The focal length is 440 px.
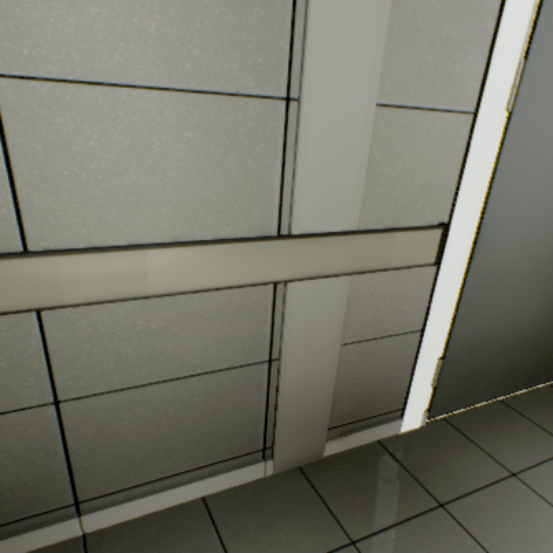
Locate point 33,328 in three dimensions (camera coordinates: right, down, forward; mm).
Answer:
(-759, 171, 1364)

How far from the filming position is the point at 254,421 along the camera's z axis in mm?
1898

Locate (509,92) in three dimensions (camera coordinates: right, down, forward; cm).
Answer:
(94, -72, 188)

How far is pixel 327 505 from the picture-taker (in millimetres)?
1876

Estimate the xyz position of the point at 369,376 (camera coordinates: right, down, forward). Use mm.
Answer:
(466, 511, 2143)

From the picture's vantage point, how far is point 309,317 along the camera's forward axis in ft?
5.93

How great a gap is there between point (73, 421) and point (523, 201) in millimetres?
2191

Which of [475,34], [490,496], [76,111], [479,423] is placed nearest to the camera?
[76,111]

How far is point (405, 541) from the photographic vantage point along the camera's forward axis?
5.65ft

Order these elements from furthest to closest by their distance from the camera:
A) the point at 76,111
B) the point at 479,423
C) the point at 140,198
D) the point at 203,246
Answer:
the point at 479,423, the point at 203,246, the point at 140,198, the point at 76,111

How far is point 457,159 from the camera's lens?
6.27 feet

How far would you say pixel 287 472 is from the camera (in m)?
2.05

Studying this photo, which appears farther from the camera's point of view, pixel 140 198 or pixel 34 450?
pixel 34 450

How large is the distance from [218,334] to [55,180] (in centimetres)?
74

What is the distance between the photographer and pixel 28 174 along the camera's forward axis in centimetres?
124

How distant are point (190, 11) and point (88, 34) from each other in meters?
0.28

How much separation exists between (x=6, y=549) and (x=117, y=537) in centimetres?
40

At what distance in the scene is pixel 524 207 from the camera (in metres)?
2.18

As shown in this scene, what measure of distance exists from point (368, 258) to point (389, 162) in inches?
14.6

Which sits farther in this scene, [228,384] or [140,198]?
[228,384]

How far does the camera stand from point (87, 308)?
55.8 inches

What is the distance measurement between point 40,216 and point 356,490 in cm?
173

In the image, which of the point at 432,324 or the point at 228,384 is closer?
the point at 228,384
